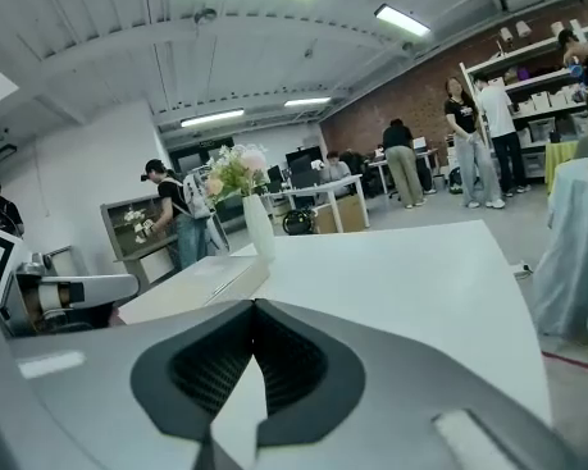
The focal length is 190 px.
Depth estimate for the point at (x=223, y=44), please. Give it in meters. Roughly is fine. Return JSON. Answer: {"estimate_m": 1.6}
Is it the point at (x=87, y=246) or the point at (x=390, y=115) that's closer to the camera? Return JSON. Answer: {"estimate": "point at (x=87, y=246)"}
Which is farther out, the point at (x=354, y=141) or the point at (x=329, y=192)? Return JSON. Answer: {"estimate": "point at (x=354, y=141)"}
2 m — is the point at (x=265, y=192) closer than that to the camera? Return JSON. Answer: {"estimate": false}
